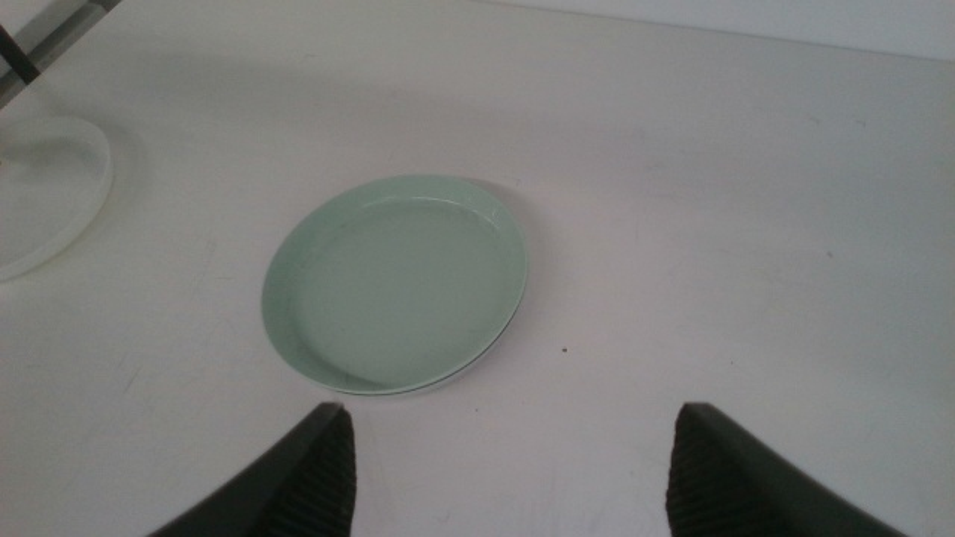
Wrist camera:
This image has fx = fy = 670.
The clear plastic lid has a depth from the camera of 597 millimeters.
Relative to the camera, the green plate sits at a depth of 485 millimeters.
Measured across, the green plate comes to 184 millimeters.
